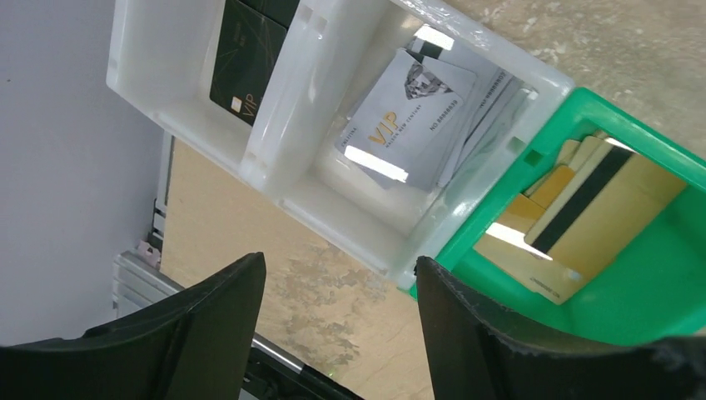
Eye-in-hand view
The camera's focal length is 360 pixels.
Quick check: how far is the green bin at [632, 132] from the black card at [241, 54]?
Answer:
25.2 cm.
How far is the green bin at [632, 132] from me, looking through this camera?
Answer:
14.7 cm.
For this image, determine the depth of the black card at [241, 54].
Answer:
27.1 cm.
Which would the camera see as farther away: the spot at pixel [272, 287] or the white bin at [275, 109]?
Answer:
The spot at pixel [272, 287].
Please determine how far apart the spot at pixel [576, 203] and the white bin at [275, 109] are.
Answer:
19.8 cm.
Depth of the spot at pixel [212, 330] from the viewer?
Answer:
9.3 cm.
